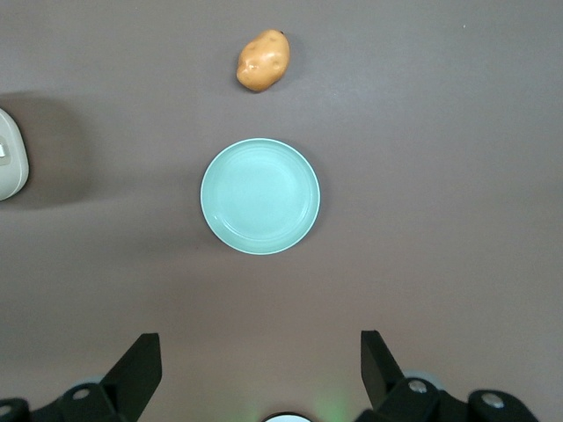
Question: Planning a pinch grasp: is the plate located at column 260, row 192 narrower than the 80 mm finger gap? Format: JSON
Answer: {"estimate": false}

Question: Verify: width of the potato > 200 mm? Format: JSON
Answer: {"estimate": false}

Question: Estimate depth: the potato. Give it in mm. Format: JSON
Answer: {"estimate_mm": 485}

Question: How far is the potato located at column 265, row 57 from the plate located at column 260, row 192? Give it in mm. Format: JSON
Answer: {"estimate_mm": 212}

